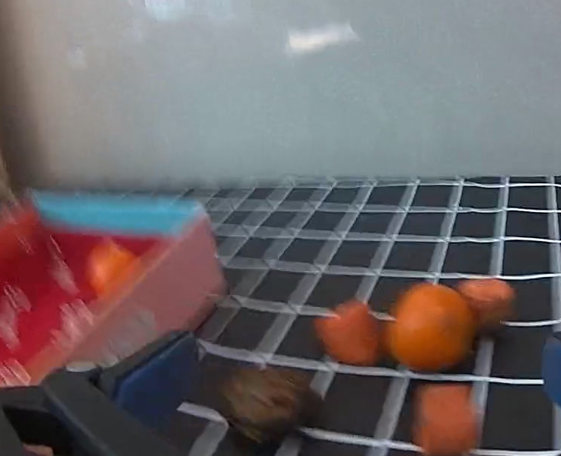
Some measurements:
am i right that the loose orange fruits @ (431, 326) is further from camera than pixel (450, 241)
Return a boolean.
False

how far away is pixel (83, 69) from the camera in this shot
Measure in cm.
60.0 cm.

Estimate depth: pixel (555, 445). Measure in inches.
7.6 in.

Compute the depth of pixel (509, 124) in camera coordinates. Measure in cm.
44.8 cm.

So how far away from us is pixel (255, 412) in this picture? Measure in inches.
8.8 in.

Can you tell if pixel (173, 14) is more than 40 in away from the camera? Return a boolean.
False

